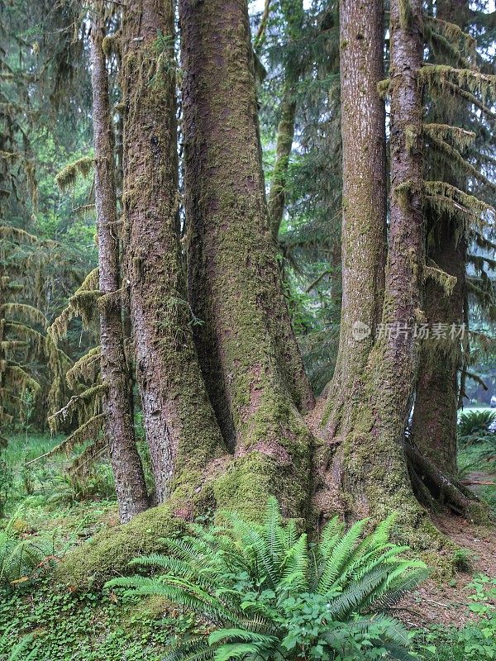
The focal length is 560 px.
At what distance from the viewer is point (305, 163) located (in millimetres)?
9898

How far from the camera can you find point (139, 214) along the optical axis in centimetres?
557

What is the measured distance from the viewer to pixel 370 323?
5.73 metres

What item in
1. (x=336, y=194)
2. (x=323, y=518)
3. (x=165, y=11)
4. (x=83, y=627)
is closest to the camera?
(x=83, y=627)

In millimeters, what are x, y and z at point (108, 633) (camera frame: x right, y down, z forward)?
(-945, 2056, 3781)

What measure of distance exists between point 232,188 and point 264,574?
13.1ft

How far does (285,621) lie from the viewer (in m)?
2.94

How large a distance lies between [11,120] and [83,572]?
10779 millimetres

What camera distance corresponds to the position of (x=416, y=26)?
5758mm

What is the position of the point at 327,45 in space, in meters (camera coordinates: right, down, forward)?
(1.22, -4.38, 8.55)

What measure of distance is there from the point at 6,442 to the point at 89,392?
5.17 m

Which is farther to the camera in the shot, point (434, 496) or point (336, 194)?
point (336, 194)

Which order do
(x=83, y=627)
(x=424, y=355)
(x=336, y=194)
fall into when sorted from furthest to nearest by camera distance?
(x=336, y=194)
(x=424, y=355)
(x=83, y=627)

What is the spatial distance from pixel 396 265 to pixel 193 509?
301cm

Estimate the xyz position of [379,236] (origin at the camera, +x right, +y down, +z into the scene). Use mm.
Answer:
(1369, -981, 5824)

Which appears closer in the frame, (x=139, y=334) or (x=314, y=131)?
(x=139, y=334)

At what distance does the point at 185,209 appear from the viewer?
6348 mm

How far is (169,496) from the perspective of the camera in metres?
5.10

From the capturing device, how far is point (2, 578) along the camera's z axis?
4234mm

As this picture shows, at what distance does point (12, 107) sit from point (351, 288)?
9.49 metres

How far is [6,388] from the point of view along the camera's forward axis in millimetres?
11086

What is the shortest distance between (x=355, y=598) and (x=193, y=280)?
3810 millimetres
